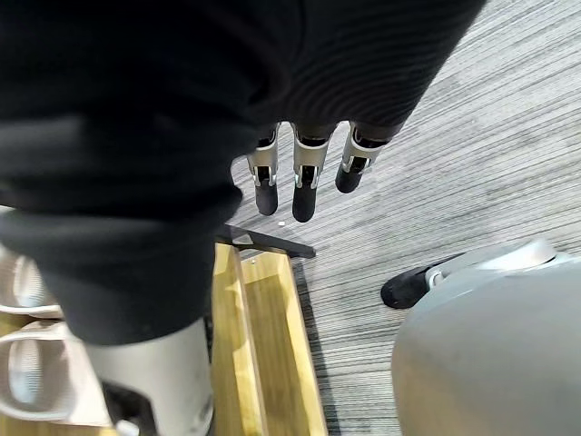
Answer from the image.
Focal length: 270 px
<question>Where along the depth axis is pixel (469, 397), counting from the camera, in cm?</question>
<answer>8.5 cm.</answer>
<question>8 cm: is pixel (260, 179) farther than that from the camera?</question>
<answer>Yes.</answer>
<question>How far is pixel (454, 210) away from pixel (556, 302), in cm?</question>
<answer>47.6 cm.</answer>
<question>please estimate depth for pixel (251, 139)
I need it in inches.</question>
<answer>2.4 in.</answer>
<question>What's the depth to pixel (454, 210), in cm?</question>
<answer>50.2 cm.</answer>
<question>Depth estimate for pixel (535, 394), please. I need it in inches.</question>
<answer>2.8 in.</answer>
